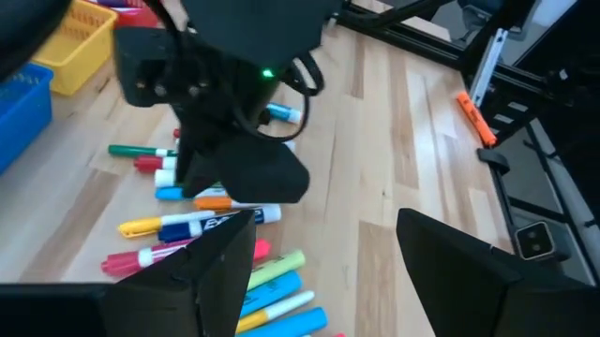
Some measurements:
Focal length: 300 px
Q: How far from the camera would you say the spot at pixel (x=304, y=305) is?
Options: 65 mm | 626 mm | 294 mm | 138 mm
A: 294 mm
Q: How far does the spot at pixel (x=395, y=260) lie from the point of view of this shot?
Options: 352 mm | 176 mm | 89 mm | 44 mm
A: 352 mm
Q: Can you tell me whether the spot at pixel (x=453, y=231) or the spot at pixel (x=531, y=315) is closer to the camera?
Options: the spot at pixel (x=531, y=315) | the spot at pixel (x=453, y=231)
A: the spot at pixel (x=531, y=315)
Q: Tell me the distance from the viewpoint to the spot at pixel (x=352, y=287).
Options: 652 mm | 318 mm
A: 318 mm
